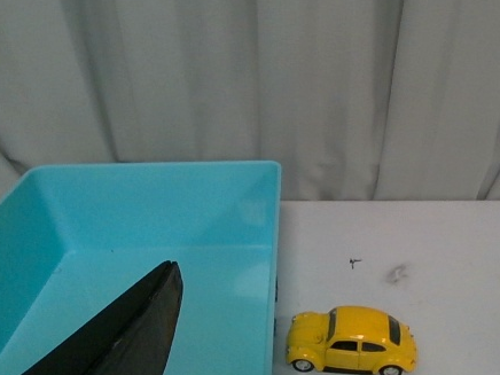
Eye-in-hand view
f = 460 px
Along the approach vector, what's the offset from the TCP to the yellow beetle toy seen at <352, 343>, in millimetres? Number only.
160
